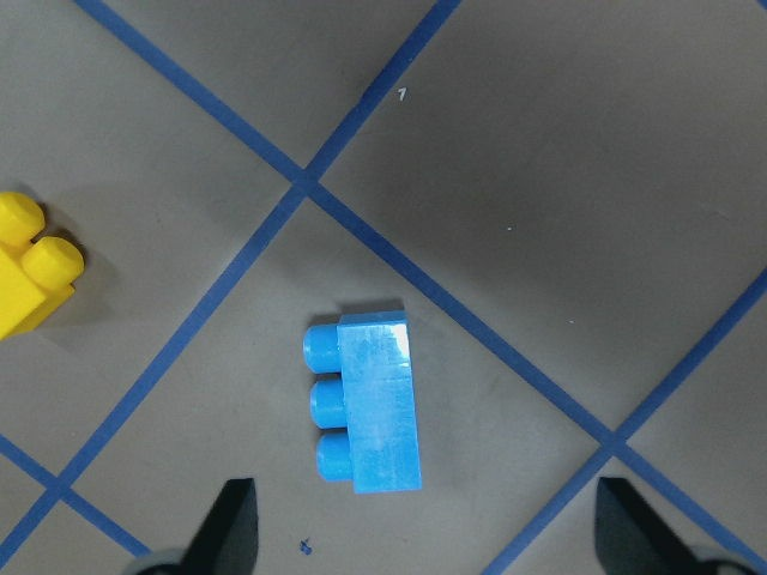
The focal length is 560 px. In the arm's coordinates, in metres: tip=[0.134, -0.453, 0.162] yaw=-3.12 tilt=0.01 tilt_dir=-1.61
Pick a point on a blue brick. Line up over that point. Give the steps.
Blue brick: pixel (366, 400)
Spot straight below the gripper: (411, 372)
Offset right in the image ≈ -0.024 m
Offset up in the image ≈ -0.014 m
Image right, in the arm's axes = (cos(yaw), sin(yaw)) = (cos(-3.12), sin(-3.12)) = (-1.000, -0.022)
Image up, in the arm's axes = (-sin(yaw), cos(yaw)) = (0.022, -1.000)
Move = offset right * image right + offset up * image up = -0.024 * (-1.000, -0.022) + (-0.014) * (0.022, -1.000) = (0.024, 0.015) m
Goal = tip + move = (0.134, -0.453) + (0.024, 0.015) = (0.158, -0.438) m
Distance to move = sqrt(0.024^2 + 0.015^2) = 0.028 m
Lined up before the move (within 0.02 m)? 0.028 >= 0.02, so no
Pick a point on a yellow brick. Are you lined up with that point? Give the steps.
Yellow brick: pixel (30, 268)
Spot straight below the gripper: (411, 372)
Offset right in the image ≈ -0.200 m
Offset up in the image ≈ 0.059 m
Image right, in the arm's axes = (cos(yaw), sin(yaw)) = (cos(-3.12), sin(-3.12)) = (-1.000, -0.022)
Image up, in the arm's axes = (-sin(yaw), cos(yaw)) = (0.022, -1.000)
Move = offset right * image right + offset up * image up = -0.200 * (-1.000, -0.022) + 0.059 * (0.022, -1.000) = (0.201, -0.055) m
Goal = tip + move = (0.134, -0.453) + (0.201, -0.055) = (0.335, -0.508) m
Distance to move = sqrt(0.201^2 + (-0.055)^2) = 0.208 m
Lined up (within 0.02 m)? 0.208 >= 0.02, so no
